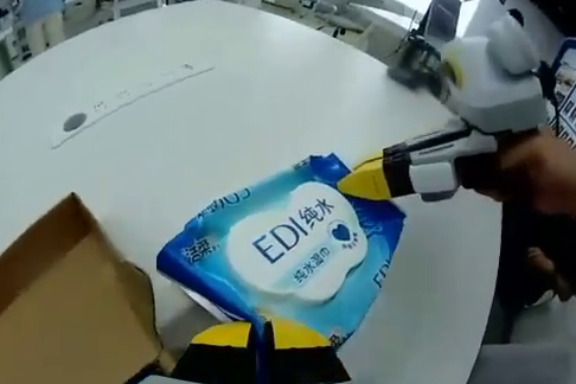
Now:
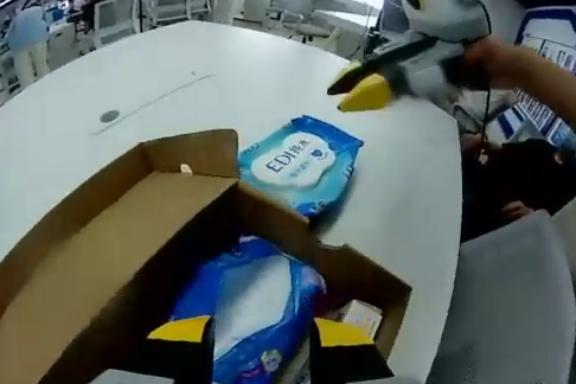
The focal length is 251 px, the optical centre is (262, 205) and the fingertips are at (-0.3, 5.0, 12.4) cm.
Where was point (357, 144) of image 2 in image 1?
[399, 222]
